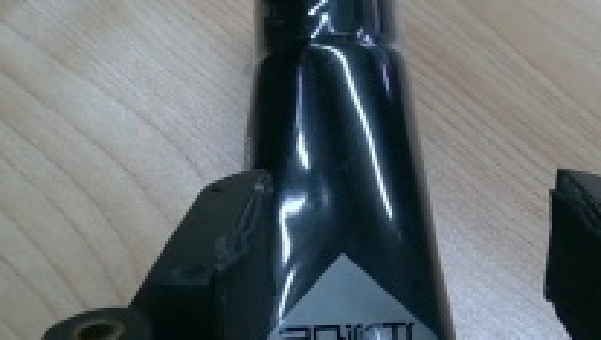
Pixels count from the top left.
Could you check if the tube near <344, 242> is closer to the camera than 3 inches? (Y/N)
N.

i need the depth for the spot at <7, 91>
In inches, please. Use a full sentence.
The depth of the spot at <7, 91> is 7.2 inches.

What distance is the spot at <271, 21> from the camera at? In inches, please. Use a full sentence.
The distance between the lens and the spot at <271, 21> is 5.9 inches.

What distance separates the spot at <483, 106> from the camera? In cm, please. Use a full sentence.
The camera is separated from the spot at <483, 106> by 17.9 centimeters.

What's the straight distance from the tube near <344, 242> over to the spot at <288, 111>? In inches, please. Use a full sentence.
The vector from the tube near <344, 242> to the spot at <288, 111> has a length of 1.2 inches.

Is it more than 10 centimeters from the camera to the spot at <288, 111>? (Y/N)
Y.

